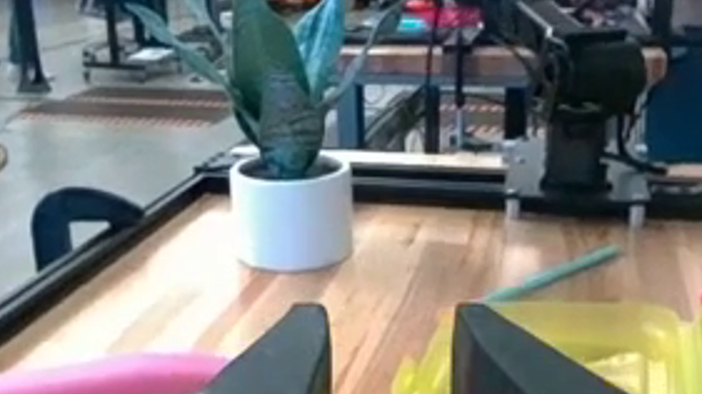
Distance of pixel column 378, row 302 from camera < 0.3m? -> nope
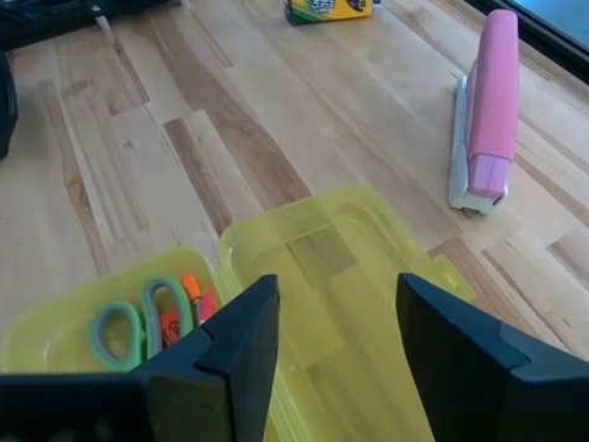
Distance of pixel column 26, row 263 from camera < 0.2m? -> nope
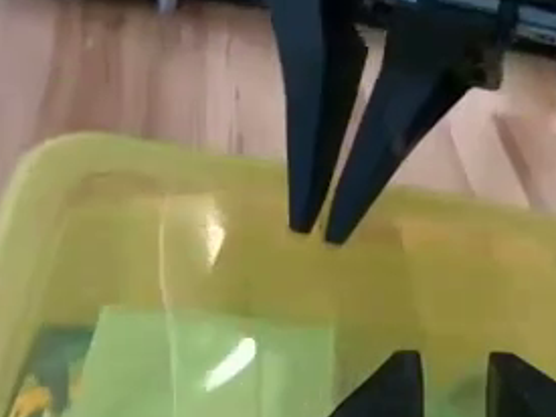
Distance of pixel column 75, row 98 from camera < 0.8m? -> yep
